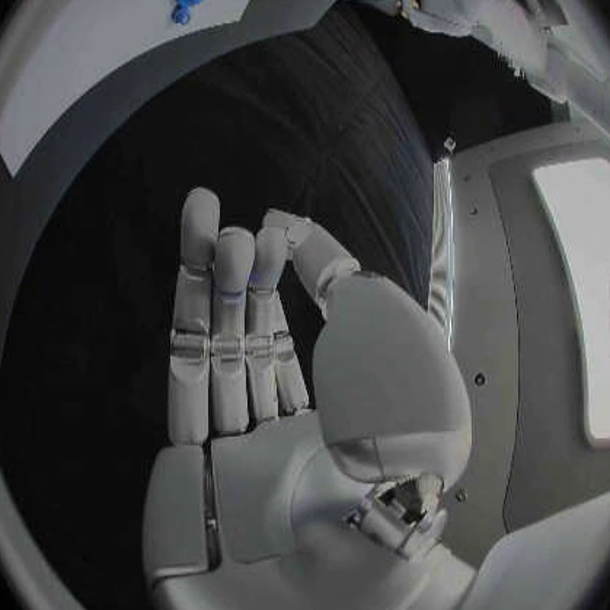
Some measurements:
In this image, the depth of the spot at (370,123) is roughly 1060 millimetres.
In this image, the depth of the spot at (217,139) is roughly 501 millimetres.
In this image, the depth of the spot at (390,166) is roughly 1198 millimetres.
